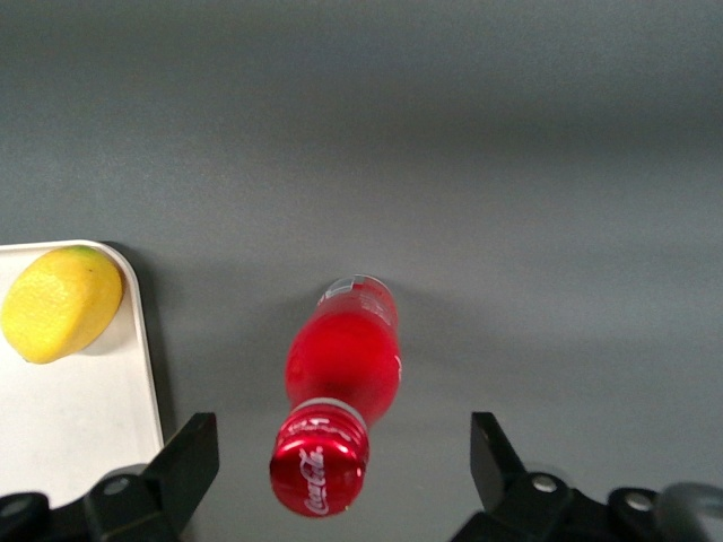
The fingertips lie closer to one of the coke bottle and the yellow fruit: the coke bottle.
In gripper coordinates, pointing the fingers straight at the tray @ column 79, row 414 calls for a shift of 199 millimetres to the left and 70 millimetres down.
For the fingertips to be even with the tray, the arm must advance 148 millimetres.
